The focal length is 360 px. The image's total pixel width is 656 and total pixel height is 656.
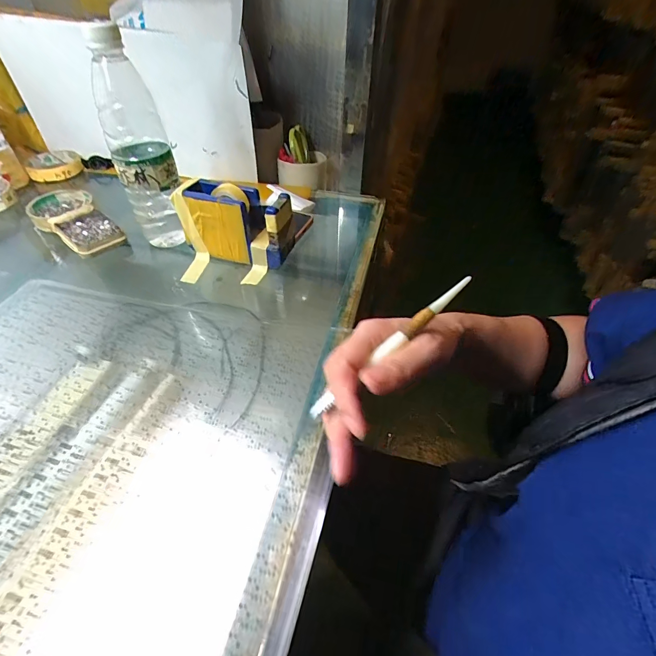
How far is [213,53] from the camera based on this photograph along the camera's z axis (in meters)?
0.485

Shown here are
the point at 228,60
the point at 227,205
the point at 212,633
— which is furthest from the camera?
the point at 228,60

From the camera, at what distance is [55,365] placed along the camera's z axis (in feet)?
1.138

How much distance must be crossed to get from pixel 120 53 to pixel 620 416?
51.5cm

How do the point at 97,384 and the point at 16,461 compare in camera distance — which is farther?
the point at 97,384

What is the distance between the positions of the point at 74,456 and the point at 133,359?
0.098m

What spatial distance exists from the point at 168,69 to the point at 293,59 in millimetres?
208

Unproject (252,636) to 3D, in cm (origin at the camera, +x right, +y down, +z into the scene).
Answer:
(-4.0, 16.3, 19.1)

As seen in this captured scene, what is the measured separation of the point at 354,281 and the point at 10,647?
398mm

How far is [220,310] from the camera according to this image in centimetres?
61.8

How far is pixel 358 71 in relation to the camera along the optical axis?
1.642 feet

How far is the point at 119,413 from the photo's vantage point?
12.19 inches

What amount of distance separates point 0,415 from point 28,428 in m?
0.034

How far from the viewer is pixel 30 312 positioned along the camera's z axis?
0.402 metres

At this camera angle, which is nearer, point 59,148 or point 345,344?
point 345,344

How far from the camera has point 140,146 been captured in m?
0.444

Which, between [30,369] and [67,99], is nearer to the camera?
[30,369]

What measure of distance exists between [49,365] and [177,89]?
1.429 ft

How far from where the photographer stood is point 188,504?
25.8 cm

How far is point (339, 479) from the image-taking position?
207 millimetres

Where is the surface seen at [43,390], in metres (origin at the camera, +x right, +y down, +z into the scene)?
(-0.256, 0.057, 0.326)

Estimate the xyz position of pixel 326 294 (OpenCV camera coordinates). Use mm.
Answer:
(-3, -65, 697)

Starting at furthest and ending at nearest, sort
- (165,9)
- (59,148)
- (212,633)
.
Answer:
1. (59,148)
2. (165,9)
3. (212,633)
